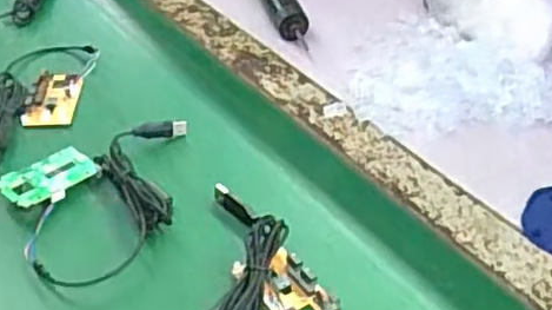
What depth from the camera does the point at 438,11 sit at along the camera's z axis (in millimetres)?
854

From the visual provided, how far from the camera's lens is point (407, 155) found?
2.172ft

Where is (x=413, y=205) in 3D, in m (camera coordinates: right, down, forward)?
(0.113, 0.042, 0.611)

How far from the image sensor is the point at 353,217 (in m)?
0.60

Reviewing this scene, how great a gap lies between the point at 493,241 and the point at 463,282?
0.170 ft

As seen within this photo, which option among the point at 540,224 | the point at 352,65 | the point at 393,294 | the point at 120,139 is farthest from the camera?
the point at 352,65

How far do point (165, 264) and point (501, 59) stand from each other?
0.40 metres

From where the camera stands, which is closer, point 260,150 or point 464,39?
point 260,150

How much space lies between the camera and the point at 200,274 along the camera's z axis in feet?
1.80

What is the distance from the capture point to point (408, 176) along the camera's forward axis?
2.092ft

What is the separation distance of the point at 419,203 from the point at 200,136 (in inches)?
8.25

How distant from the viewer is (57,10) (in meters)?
0.89

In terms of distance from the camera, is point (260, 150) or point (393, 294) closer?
point (393, 294)

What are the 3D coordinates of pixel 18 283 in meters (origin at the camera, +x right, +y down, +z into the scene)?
(-0.194, 0.096, 0.554)

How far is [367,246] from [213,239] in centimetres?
11.9

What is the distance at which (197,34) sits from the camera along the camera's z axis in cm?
82.7

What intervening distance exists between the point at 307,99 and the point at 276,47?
4.00 inches

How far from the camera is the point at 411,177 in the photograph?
2.083ft

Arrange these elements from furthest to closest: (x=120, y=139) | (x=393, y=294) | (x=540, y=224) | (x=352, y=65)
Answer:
1. (x=352, y=65)
2. (x=120, y=139)
3. (x=540, y=224)
4. (x=393, y=294)

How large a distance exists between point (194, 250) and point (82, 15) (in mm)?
401

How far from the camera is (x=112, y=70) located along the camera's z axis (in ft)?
2.53

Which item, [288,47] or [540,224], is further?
[288,47]

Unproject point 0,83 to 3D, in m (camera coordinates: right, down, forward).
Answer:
(-0.274, -0.071, 0.734)
